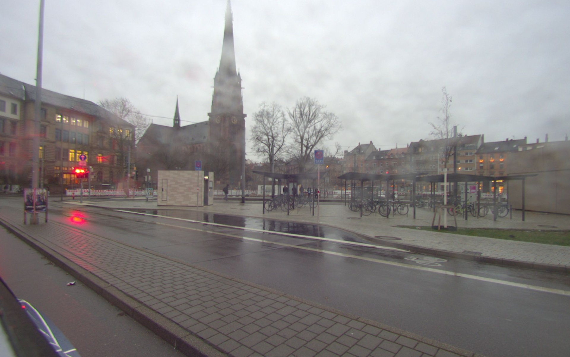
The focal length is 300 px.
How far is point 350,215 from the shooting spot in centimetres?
1819

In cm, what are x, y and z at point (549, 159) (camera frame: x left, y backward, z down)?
(-1877, -2071, -123)

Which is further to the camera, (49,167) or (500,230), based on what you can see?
(49,167)

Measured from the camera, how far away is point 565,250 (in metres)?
7.57

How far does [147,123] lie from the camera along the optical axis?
223ft

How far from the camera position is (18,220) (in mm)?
12139

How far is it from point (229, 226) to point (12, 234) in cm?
682

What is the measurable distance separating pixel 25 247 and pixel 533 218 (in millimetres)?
23442

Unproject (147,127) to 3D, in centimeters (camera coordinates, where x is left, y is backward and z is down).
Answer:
(3039, -6789, -1118)

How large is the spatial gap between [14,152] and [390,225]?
3114 inches

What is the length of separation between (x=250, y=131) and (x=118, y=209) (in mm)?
47668

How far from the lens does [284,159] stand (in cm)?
6135

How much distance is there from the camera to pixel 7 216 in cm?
1394

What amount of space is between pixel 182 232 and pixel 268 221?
11.6 meters

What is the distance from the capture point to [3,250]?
683 centimetres

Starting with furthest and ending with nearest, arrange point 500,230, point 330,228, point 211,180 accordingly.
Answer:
point 211,180 → point 500,230 → point 330,228

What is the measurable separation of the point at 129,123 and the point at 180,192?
1928 inches

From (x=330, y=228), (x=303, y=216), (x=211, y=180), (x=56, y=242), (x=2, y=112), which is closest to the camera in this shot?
(x=56, y=242)

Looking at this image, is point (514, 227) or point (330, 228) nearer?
point (330, 228)

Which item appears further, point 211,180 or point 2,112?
point 2,112

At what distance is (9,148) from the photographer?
61362 mm

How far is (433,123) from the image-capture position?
42.0 ft

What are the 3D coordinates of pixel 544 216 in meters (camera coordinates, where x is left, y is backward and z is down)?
(-16.10, -18.08, 2.32)
